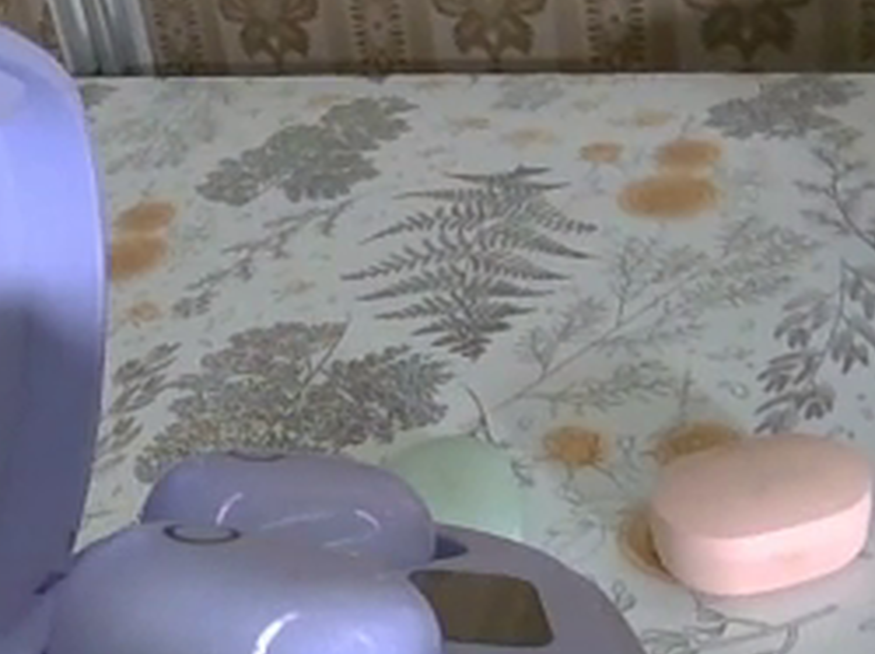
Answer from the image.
- Which half of the photo would a careless crop have to discard to lose the pink pebble-shaped case at (764,512), right or left?
- right
- To spot the pink pebble-shaped case at (764,512) near the beginning of an edge-to-edge sweep of the photo, should the sweep begin at the left or right edge?
- right
